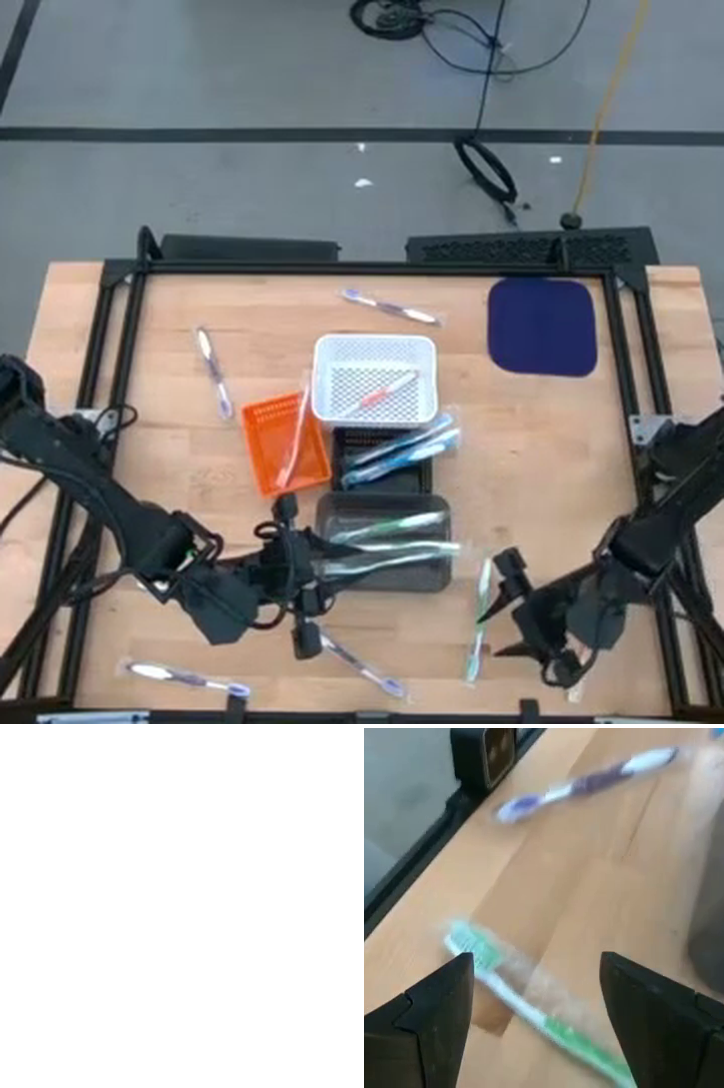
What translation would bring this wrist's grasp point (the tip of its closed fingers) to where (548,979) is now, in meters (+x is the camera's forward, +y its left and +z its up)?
(0.061, -0.005, -0.018)

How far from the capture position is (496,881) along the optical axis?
0.202 metres

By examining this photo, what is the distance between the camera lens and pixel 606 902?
8.03 inches

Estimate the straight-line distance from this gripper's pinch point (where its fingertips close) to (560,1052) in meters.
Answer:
0.064

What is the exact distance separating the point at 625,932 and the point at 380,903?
14.5 cm

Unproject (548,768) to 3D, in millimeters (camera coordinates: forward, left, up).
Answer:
(278, -3, 119)

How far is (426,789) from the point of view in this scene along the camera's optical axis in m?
1.532

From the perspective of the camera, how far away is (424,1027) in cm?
5.8

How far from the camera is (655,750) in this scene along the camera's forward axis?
1.022ft

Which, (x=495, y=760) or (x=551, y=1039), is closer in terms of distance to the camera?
(x=551, y=1039)

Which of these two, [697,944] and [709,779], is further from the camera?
[709,779]

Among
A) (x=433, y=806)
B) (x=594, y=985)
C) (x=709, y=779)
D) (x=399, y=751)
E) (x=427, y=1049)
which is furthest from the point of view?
(x=399, y=751)

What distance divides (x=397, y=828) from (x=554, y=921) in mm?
1385

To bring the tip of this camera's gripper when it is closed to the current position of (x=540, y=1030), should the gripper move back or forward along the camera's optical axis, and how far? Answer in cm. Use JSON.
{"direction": "forward", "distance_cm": 4.4}

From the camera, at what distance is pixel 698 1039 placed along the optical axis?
63 mm

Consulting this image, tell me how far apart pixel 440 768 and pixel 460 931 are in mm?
1730

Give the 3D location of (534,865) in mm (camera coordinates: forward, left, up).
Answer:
(214, 7, 28)

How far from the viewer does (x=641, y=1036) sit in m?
0.083

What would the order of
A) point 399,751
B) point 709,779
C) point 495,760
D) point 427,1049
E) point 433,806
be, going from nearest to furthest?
1. point 427,1049
2. point 495,760
3. point 709,779
4. point 433,806
5. point 399,751

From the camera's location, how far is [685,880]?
0.222 m

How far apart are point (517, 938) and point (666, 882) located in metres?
0.106

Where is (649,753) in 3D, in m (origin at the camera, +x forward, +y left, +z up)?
(0.289, -0.089, 0.132)

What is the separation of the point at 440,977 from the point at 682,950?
15.2 cm

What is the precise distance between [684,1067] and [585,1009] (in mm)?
98

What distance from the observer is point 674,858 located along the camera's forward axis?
23.3 centimetres

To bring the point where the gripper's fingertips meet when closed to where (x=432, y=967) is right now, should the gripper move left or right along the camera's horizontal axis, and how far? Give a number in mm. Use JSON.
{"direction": "left", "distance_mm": 56}

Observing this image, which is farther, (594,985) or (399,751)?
(399,751)
